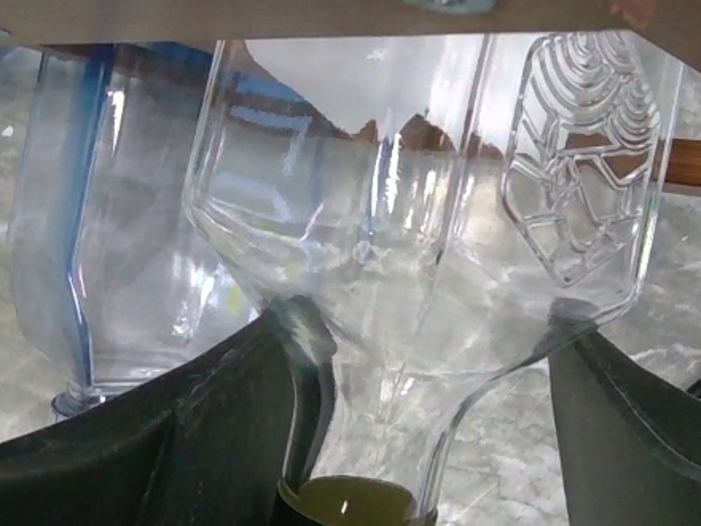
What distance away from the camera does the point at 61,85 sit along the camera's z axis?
0.629 ft

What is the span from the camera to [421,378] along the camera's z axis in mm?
109

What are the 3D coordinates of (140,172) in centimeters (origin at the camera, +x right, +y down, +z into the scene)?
(-5.1, -2.2, 17.9)

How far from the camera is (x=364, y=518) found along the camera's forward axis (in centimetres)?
11.7

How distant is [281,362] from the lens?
5.15 inches

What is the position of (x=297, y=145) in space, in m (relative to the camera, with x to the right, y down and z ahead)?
(-0.007, -0.017, 0.101)

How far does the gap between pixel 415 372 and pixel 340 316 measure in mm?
16

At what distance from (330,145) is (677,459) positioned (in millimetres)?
59

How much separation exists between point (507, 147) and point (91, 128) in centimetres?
11.8

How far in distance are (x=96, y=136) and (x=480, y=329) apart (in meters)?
0.115

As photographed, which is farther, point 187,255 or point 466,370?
point 187,255

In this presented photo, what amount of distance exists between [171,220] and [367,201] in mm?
103

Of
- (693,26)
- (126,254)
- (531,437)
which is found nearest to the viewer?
(693,26)

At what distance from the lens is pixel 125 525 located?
0.073 m

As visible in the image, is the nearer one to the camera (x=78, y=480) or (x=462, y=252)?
(x=78, y=480)

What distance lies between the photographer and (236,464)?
10.7 centimetres

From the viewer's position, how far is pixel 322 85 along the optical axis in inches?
3.82

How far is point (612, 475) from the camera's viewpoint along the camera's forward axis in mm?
83

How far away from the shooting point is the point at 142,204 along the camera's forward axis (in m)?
0.180

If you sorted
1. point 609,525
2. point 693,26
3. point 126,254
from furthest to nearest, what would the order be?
point 126,254 > point 609,525 > point 693,26

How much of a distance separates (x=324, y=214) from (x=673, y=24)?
0.173 ft

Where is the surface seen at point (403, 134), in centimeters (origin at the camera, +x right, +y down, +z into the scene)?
(0.7, -1.7, 8.9)

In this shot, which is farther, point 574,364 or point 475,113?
point 574,364
